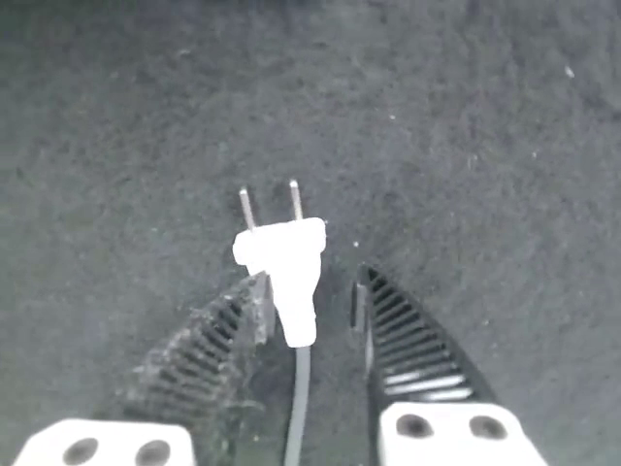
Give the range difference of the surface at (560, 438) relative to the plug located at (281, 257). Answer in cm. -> About 6 cm
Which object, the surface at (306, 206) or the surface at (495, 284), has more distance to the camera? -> The surface at (495, 284)
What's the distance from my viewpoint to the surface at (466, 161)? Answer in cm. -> About 13 cm
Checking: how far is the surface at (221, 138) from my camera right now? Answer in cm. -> About 11 cm
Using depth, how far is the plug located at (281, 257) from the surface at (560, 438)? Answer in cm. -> About 15 cm
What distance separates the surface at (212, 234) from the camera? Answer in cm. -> About 12 cm
